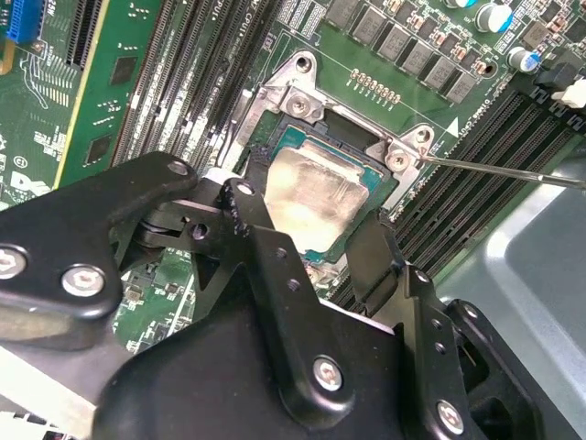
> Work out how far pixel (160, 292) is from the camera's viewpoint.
189 mm
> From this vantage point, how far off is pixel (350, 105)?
139 mm
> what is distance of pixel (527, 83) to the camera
130 mm
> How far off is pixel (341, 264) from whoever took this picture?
180 mm
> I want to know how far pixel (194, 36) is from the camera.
123 mm
